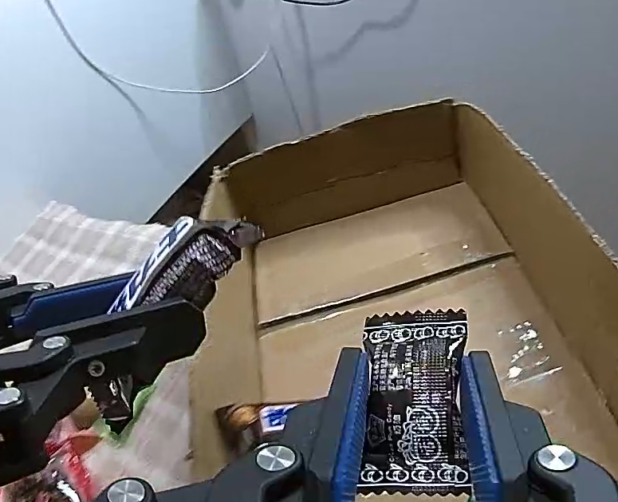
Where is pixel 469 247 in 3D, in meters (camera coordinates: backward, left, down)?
(-0.273, -0.092, -0.002)

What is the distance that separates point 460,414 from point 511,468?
32mm

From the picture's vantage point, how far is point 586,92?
0.51 meters

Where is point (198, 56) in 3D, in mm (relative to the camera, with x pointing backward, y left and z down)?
(-694, 176, -289)

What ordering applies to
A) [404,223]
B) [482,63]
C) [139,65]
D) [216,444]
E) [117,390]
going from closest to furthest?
[117,390] → [216,444] → [404,223] → [482,63] → [139,65]

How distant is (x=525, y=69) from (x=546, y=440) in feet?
1.86

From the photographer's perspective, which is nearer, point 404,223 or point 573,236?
point 573,236

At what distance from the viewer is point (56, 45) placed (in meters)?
0.49

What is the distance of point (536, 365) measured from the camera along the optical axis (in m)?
0.21

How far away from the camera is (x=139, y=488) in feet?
0.24

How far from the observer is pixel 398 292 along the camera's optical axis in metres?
0.27

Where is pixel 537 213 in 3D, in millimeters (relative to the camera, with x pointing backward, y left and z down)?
(-223, -112, -19)

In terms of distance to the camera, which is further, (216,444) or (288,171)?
(288,171)

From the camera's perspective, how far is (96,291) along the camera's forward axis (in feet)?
0.53

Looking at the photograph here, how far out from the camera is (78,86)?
1.750ft

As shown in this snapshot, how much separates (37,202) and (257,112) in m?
0.42

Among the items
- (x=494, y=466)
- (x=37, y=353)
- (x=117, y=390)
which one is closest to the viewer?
(x=494, y=466)

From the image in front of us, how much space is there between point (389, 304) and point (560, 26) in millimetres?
431

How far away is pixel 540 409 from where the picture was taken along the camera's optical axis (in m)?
0.19

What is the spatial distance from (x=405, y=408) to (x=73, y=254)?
0.38m

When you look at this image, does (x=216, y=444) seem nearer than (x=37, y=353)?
No

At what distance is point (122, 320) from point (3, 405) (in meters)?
0.05

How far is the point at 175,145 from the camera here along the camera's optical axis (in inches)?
27.24
